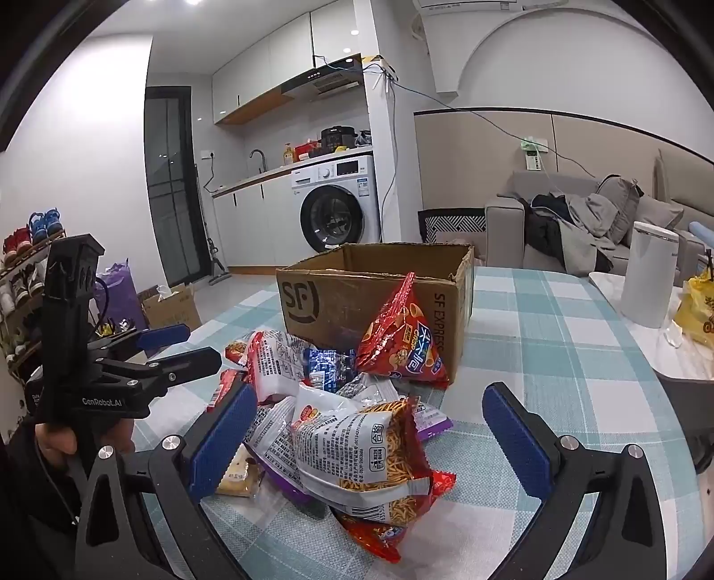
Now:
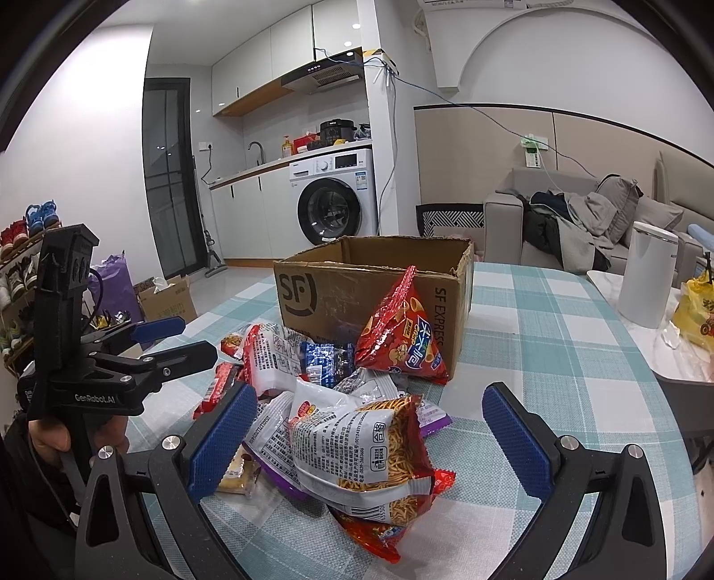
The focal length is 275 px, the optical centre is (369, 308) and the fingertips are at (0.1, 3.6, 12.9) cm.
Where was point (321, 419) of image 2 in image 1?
[323, 422]
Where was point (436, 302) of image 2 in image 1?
[435, 308]
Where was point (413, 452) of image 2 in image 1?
[411, 453]
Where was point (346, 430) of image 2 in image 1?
[346, 432]
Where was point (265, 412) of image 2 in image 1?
[269, 416]
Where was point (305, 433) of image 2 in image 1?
[307, 436]
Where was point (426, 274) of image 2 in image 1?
[425, 280]
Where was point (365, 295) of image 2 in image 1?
[366, 301]
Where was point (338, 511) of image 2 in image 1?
[340, 512]
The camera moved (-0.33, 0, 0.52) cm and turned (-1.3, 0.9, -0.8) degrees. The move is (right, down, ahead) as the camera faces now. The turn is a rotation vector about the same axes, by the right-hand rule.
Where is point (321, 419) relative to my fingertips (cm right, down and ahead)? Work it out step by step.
Same point in image 1: (323, 422)
Lens distortion: small
With the camera's turn undone = (323, 422) rotated by (1.3, -0.9, 0.8) degrees = (317, 414)
Parallax in y = 414 - 419 = -5 px, too small to triangulate
Estimated depth ~ 14.7 cm
Right of the camera ~ -2.7 cm
Down from the camera ~ 6.4 cm
Offset = (right, down, depth) - fingertips = (-2.7, 6.4, 14.7) - (0.1, 3.6, 12.9) = (-2.8, 2.8, 1.8) cm
Would closing now pinch that exact spot? no
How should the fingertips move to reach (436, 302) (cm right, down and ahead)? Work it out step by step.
Same point in image 1: (435, 308)
Lens distortion: small
With the camera's turn undone = (435, 308) rotated by (1.3, -0.9, 0.8) degrees = (430, 303)
Parallax in x = 430 - 436 = -6 px, too small to triangulate
Estimated depth ~ 24.5 cm
Right of the camera = (x - centre x) * depth / focal length = (436 - 369) * 24.5 / 275 = 6.0 cm
Down from the camera = (y - centre y) * depth / focal length = (302 - 308) * 24.5 / 275 = -0.5 cm
Offset = (right, down, depth) - fingertips = (6.0, -0.5, 24.5) - (0.1, 3.6, 12.9) = (5.9, -4.1, 11.6) cm
Would closing now pinch that exact spot? no
